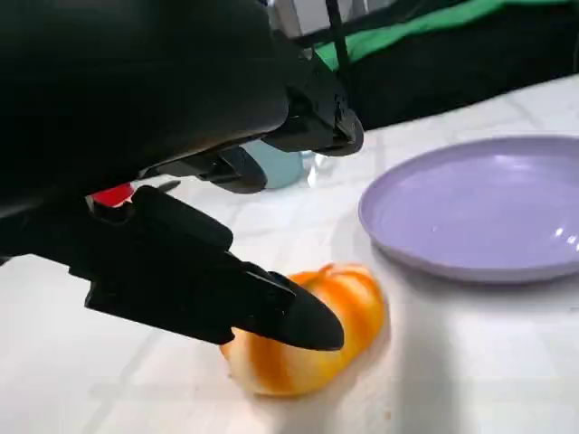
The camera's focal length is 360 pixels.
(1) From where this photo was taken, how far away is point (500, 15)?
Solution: 671 millimeters
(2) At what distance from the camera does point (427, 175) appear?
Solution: 353 millimeters
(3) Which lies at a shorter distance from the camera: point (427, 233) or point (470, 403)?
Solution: Point (470, 403)
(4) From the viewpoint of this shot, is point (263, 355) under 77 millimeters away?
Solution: No
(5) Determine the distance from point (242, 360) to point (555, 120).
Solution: 431 millimeters
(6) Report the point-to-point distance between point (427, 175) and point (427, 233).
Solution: 89 millimeters
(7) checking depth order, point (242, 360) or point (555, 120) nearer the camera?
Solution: Point (242, 360)
